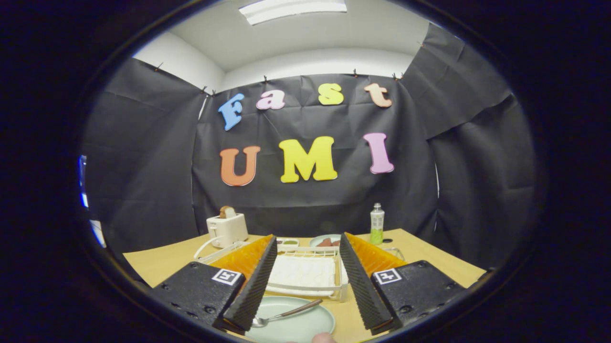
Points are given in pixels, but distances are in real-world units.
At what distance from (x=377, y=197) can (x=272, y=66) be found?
1.911 meters

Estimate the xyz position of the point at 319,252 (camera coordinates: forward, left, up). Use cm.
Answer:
(52.8, -3.6, -34.6)

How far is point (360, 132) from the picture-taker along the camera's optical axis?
95.5cm

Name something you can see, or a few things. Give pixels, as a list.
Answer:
- ceiling panel [292, 10]
- table [157, 264]

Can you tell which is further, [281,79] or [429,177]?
[281,79]

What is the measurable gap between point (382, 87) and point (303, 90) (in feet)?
2.161

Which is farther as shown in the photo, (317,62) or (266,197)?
(317,62)

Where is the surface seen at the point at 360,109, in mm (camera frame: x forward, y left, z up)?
(972, -366, 545)

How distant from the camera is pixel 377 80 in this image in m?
0.986

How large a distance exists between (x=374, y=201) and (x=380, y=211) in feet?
1.030

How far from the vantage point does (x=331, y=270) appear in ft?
1.201

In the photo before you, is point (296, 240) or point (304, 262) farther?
point (296, 240)

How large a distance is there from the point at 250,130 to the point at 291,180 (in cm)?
50.4

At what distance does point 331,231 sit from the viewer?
2.827 feet

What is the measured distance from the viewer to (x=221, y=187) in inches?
36.29

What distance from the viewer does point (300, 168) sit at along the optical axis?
94.6cm

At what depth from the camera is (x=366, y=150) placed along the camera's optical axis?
0.929 meters

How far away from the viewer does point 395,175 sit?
2.905 feet
